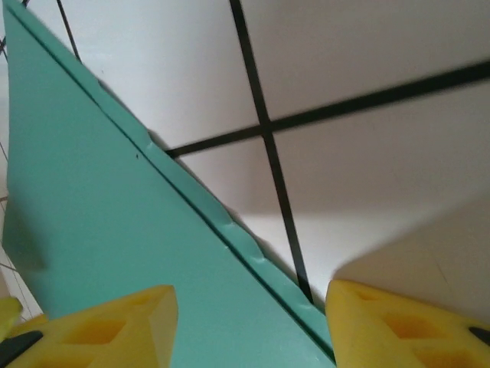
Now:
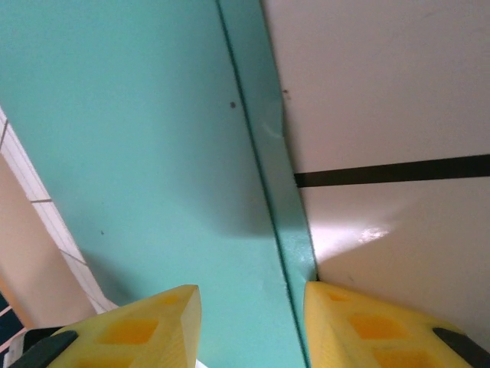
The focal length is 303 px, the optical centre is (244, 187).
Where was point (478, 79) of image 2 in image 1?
out of view
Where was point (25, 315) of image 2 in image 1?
out of view
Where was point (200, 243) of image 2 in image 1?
out of view
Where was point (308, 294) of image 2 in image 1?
on the gripper
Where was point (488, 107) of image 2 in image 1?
out of view
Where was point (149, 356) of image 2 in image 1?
on the gripper
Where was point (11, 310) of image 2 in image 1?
out of view
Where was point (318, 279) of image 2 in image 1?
on the gripper
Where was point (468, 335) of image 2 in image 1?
on the gripper
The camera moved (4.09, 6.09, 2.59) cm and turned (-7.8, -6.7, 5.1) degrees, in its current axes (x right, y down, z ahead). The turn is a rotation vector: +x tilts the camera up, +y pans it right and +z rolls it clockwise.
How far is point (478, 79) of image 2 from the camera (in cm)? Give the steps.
In image 1: out of view, so can't triangulate
Estimated depth ~ 4.5 cm
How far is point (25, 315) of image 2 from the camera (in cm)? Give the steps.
In image 1: out of view, so can't triangulate
Estimated depth ~ 57.6 cm
